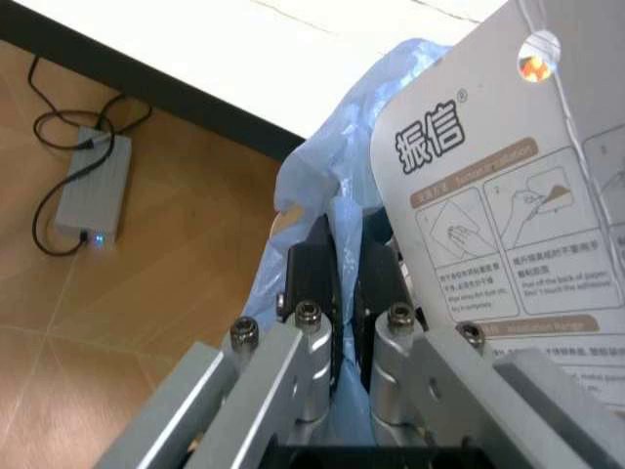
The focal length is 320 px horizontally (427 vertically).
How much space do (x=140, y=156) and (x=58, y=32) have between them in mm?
878

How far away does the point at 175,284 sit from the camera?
2.996ft

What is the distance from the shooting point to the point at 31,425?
696 mm

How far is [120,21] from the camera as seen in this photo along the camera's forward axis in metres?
0.215

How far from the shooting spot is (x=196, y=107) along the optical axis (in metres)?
0.249

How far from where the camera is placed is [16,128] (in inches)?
35.07

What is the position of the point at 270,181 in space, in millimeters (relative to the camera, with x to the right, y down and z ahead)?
(-146, -166, 1165)

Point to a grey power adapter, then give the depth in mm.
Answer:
[90, 191], 877 mm

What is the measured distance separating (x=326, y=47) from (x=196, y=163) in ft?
2.888

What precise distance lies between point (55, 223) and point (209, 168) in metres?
0.445

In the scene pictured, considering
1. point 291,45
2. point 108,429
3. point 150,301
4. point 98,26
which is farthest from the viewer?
point 150,301

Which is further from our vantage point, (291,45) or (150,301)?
(150,301)

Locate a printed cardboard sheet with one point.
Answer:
[507, 195]

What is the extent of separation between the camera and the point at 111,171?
3.030 ft

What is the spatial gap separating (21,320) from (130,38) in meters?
0.817

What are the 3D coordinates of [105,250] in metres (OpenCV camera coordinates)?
(-0.570, 0.018, 0.873)

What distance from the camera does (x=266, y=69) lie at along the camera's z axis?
25.3 cm

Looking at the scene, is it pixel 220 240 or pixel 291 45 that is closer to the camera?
pixel 291 45

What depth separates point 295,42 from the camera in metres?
0.279
